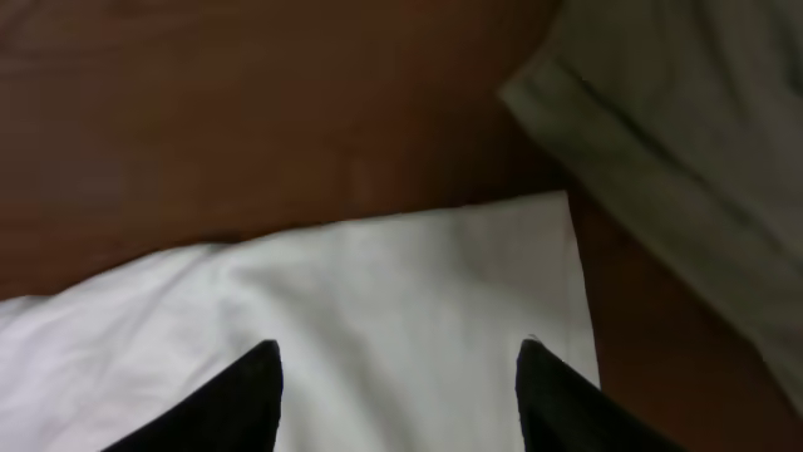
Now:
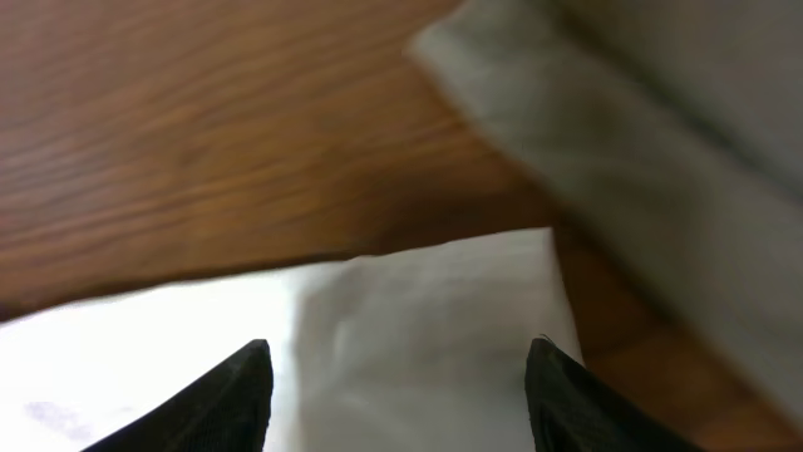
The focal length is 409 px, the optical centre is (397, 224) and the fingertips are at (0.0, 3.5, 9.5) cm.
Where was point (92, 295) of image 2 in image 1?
[295, 227]
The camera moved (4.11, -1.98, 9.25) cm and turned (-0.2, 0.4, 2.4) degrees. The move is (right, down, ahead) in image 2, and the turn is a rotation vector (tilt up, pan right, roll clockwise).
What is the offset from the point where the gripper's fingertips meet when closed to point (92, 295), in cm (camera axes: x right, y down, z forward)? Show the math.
Match in image 1: (295, 227)
Lens distortion: small
Without the rotation = (295, 227) rotated by (0.2, -0.4, -2.4) degrees = (292, 230)
Shift in x = 292 - 92 = 200 px
Pixels from centre = 292 - 397 = -105 px
Depth = (focal length * move right - pixels from centre * move ahead) / shift = (409 * 4.11 - (-105) * 9.25) / 200 = (1680.99 - (-971.25)) / 200 = 2652.24 / 200 = 13.3 cm
Right of the camera ~ -10.1 cm
Down from the camera ~ 2.3 cm
From the fingertips = (right, down, depth) - fingertips = (-10.1, 2.3, 13.3) - (0.0, 3.5, 9.5) = (-10.1, -1.2, 3.8) cm
Between the fingers? no
